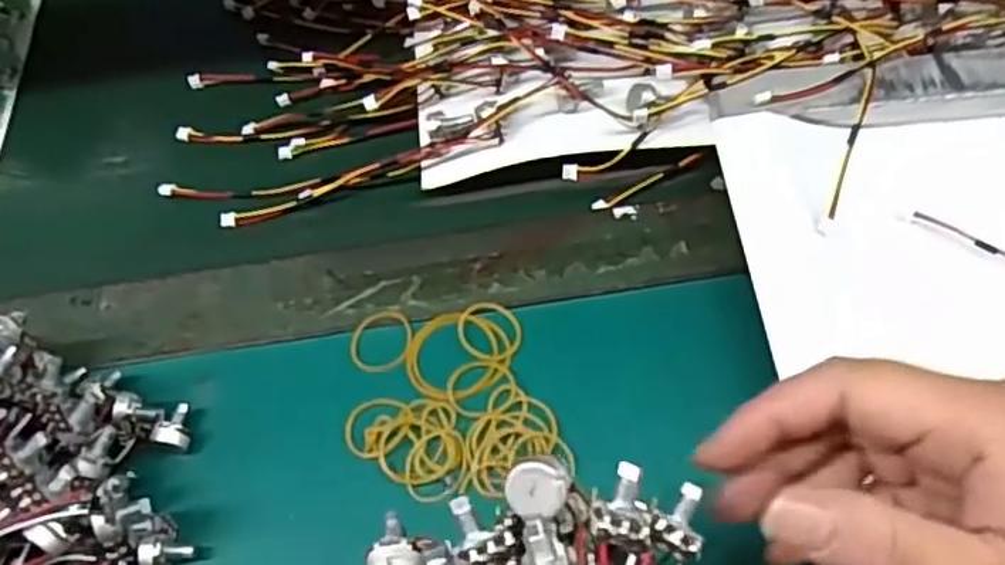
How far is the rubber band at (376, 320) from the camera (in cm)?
38.5
